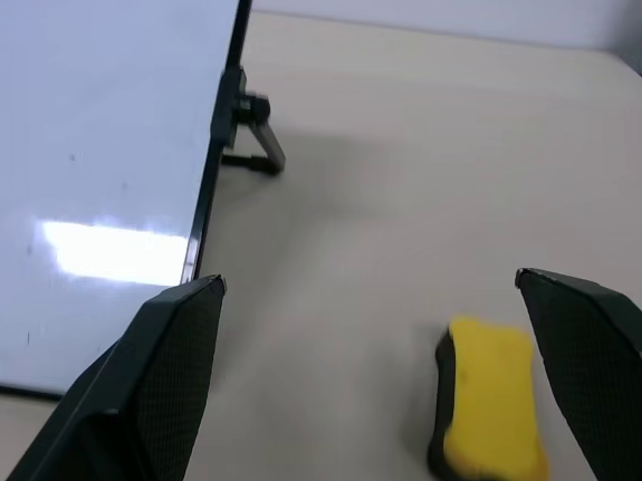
estimated depth of the surface at (x=302, y=180): 30 cm
estimated depth of the eraser @ (x=490, y=412): 17 cm
the surface at (x=386, y=230) depth from viewpoint: 27 cm
distance from camera to the surface at (x=121, y=100): 19 cm
lens-to-surface at (x=363, y=193) distance: 29 cm
the surface at (x=12, y=339) camera range: 17 cm
